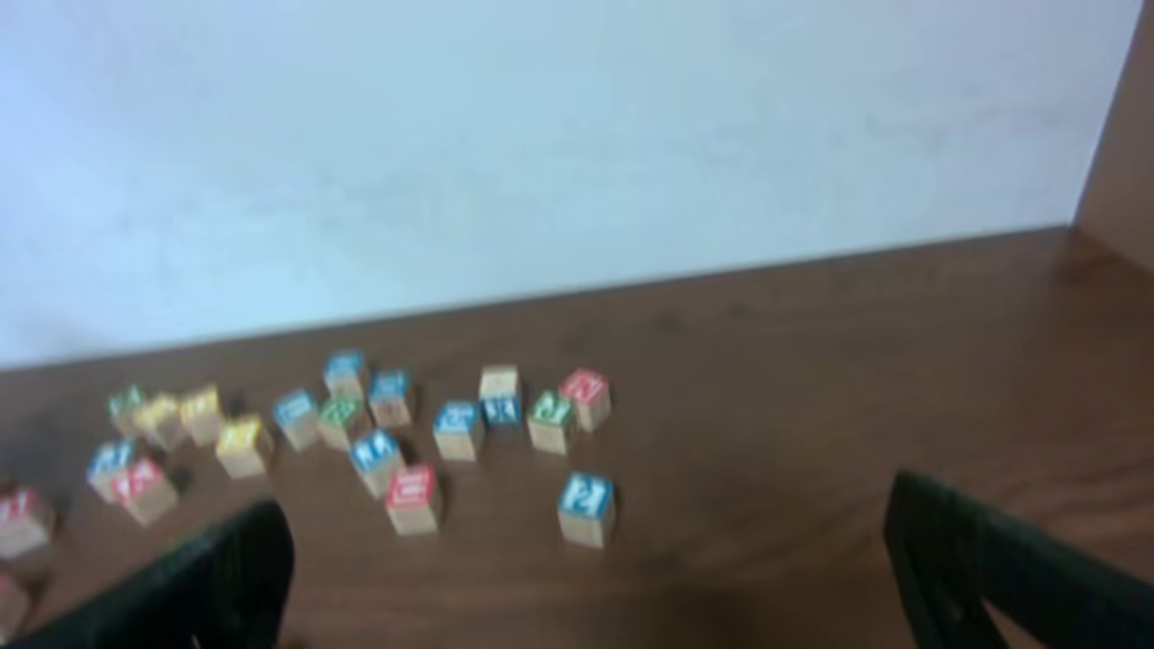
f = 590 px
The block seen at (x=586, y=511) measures 0.04 meters across.
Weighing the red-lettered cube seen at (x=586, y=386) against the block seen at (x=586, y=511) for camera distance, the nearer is the block.
